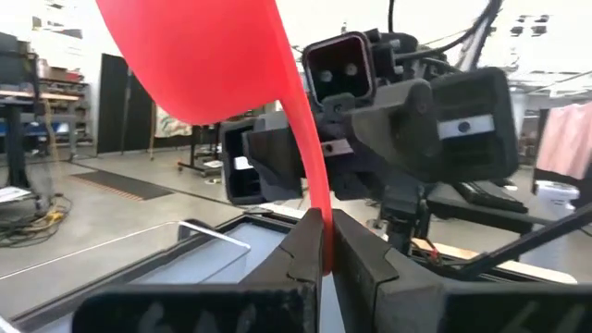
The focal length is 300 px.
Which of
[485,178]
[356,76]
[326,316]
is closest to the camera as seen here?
[485,178]

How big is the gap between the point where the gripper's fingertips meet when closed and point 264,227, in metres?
0.672

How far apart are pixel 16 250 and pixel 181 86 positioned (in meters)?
2.997

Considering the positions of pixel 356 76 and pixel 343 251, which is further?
pixel 356 76

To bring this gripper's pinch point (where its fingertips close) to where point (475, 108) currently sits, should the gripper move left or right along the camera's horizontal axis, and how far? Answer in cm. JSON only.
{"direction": "right", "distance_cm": 9.3}

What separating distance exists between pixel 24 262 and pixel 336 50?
109.12 inches

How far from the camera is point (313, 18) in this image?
4622mm

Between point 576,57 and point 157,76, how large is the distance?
5.433 m

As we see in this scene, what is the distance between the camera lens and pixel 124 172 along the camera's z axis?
4.526 metres

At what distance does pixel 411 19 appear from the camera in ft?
12.903

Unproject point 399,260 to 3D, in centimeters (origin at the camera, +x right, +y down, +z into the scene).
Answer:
(2.3, 2.1, 6.8)

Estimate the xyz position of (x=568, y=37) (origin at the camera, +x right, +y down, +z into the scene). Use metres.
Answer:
(3.482, -1.708, 3.841)

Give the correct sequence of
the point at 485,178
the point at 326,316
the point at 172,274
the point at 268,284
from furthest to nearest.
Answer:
the point at 172,274, the point at 326,316, the point at 485,178, the point at 268,284

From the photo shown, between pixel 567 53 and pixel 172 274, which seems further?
pixel 567 53

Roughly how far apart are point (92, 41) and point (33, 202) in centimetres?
340.9

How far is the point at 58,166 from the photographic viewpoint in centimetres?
446.2

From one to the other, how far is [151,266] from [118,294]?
529 mm

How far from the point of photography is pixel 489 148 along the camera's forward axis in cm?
17.2

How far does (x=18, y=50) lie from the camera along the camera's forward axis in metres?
2.669

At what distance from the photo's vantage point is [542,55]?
13.045ft

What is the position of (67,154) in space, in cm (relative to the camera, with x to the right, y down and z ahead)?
(-387.5, -24.7, 496.4)

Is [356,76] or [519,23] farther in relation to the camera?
[519,23]

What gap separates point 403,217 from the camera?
622 millimetres

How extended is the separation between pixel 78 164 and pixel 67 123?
76.3cm

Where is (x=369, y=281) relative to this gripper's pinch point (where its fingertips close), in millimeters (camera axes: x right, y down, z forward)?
(5, 4, -47)

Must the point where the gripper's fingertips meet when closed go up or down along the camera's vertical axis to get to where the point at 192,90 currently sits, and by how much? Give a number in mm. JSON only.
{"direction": "up", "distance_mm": 44}

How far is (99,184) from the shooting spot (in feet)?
12.899
